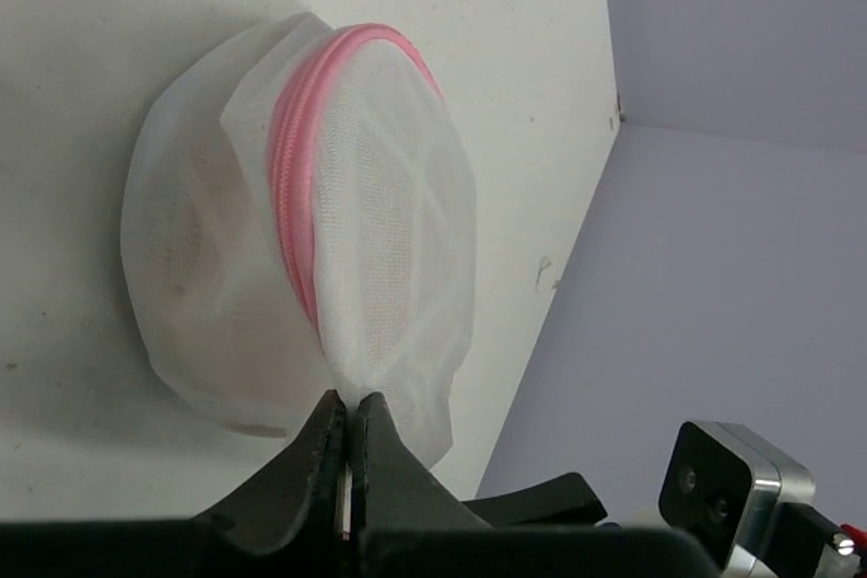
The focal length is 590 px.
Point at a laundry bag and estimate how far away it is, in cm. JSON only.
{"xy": [300, 214], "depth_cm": 13.7}
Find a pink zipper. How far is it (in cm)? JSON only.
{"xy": [300, 107], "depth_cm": 14.1}
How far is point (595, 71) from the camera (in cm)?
63.5
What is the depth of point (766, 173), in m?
0.753
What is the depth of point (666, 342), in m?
0.734
